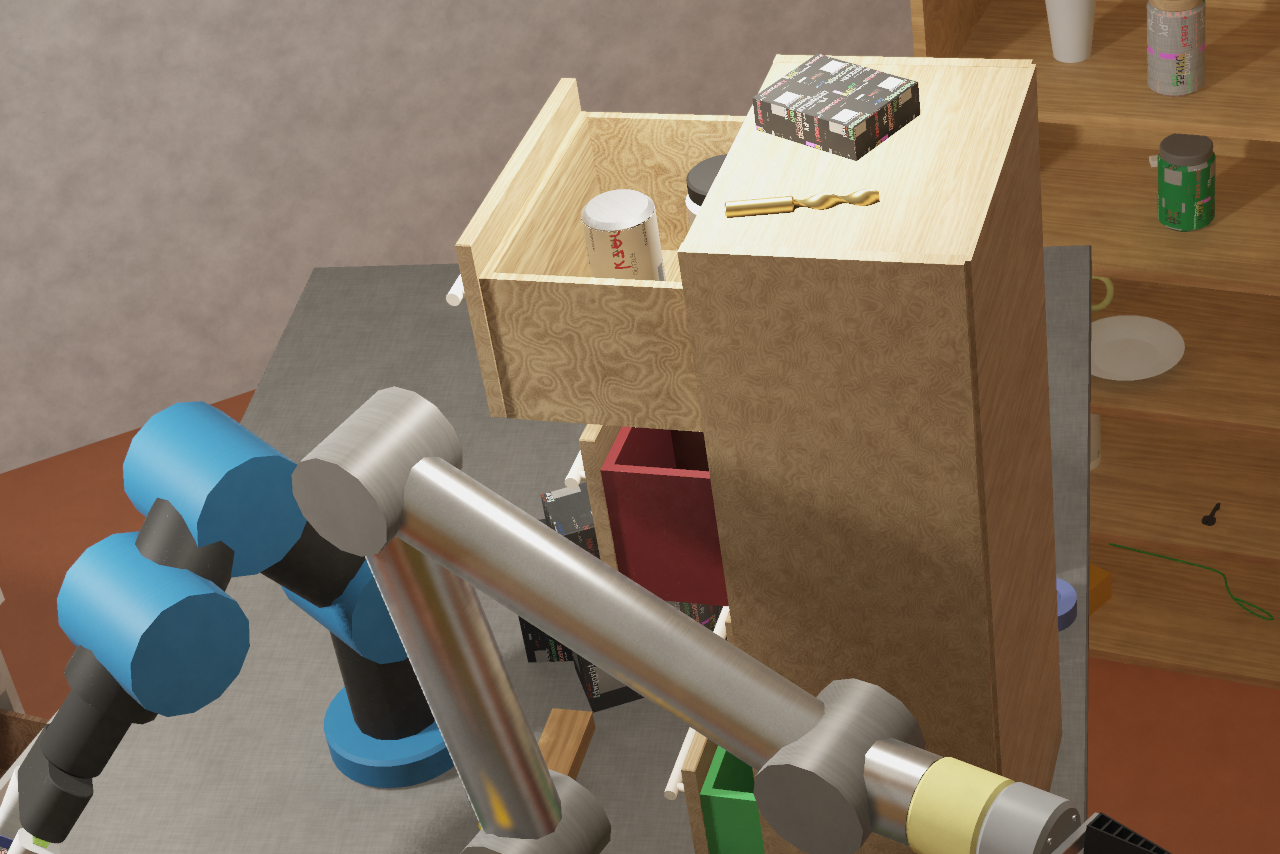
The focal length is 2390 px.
### Pick the farther one: point x=320, y=599 or the box at x=837, y=106.
Point x=320, y=599 is the farther one.

### What is the depth separation between point x=985, y=67 and point x=321, y=144, the farther of the two in metres?
by 2.48 metres

### point x=691, y=747 vs point x=550, y=652, which is further away
The farther one is point x=550, y=652.

### Between point x=320, y=599 and the box at x=837, y=106, how far is it in metres?
approx 0.68 metres

### From the camera, how far is point x=546, y=409 in metres?
1.72 metres from the camera.

### how far away is point x=550, y=652 from point x=546, y=409
[metres]
I'd say 0.59 metres.

### distance camera point x=563, y=234
[metres]
1.81 metres or so.

